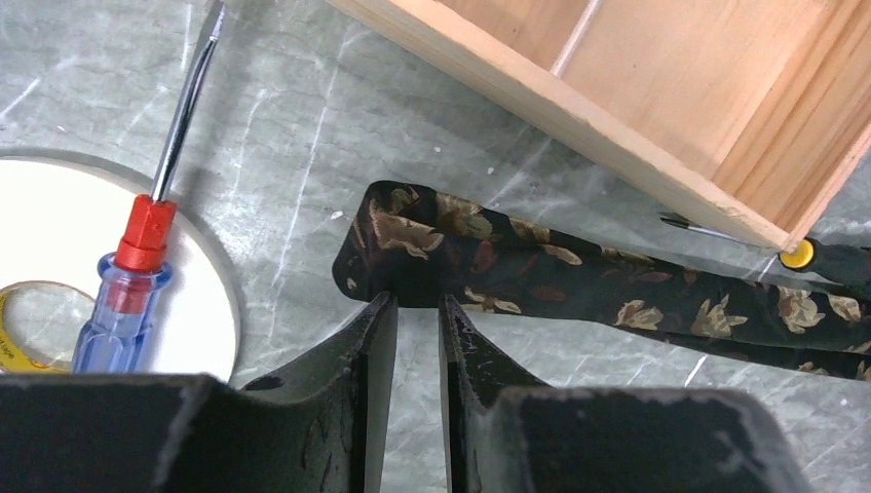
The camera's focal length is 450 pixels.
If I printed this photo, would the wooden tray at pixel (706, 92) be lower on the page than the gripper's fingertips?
No.
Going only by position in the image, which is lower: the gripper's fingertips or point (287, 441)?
Point (287, 441).
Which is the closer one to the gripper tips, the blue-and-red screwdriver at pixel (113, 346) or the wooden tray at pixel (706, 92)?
The blue-and-red screwdriver.
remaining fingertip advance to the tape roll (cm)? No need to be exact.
About 2 centimeters.
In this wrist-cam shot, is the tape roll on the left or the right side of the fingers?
Left.
